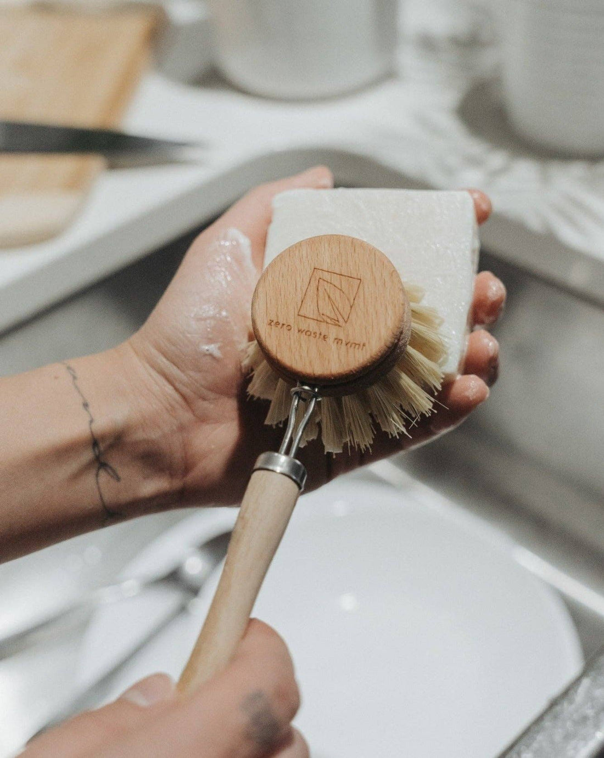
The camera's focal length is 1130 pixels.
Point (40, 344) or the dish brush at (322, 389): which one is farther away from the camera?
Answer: point (40, 344)
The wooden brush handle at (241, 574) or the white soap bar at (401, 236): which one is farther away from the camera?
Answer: the white soap bar
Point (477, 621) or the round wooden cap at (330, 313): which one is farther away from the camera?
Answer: point (477, 621)
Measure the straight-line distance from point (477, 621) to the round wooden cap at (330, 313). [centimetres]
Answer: 27.0 cm
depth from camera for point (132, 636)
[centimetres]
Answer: 62.1 cm
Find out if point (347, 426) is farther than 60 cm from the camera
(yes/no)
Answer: no
